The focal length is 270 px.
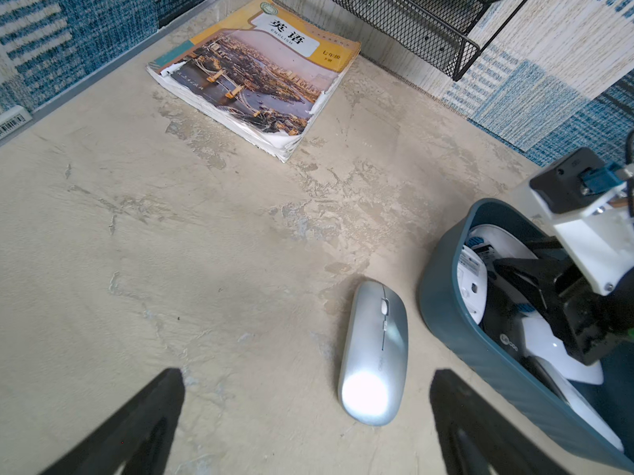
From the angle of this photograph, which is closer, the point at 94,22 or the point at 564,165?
the point at 564,165

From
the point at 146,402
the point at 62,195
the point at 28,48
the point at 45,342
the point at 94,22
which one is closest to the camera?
the point at 146,402

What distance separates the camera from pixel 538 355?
0.907ft

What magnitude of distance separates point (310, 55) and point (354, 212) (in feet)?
0.76

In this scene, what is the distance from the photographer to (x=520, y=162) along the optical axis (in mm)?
473

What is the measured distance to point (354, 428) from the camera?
0.701ft

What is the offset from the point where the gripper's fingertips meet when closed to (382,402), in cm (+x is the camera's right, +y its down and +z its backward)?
(5.2, 7.0, -11.2)

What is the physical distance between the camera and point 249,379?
203mm

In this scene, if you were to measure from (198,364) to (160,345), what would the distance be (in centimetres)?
3.0

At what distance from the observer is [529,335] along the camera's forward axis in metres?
0.29

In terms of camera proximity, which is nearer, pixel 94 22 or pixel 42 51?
pixel 42 51

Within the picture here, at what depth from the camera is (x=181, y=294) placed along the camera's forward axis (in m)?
0.21

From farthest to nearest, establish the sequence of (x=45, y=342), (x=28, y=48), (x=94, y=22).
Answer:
(x=94, y=22) → (x=28, y=48) → (x=45, y=342)

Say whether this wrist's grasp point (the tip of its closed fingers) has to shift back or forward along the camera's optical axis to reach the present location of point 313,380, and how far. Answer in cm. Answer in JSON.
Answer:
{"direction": "forward", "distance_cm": 12.1}

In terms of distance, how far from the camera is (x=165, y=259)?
21.7cm

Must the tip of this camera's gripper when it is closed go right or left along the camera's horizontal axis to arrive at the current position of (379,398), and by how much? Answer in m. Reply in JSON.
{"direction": "right", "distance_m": 0.050}

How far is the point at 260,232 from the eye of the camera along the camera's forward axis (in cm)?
25.5

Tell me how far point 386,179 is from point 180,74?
26.2cm

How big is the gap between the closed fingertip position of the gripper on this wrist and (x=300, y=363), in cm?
13.3

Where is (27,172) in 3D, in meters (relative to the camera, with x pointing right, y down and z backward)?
(-0.235, -0.049, -0.209)

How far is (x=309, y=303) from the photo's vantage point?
0.796 ft

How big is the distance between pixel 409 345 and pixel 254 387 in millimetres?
147

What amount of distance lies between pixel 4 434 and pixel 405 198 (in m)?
0.38

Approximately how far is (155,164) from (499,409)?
39.6 centimetres

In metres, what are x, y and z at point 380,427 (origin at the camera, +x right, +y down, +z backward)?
(0.051, 0.144, -0.220)

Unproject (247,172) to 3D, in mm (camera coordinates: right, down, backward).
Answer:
(-73, -65, -278)

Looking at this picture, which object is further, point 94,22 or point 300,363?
point 94,22
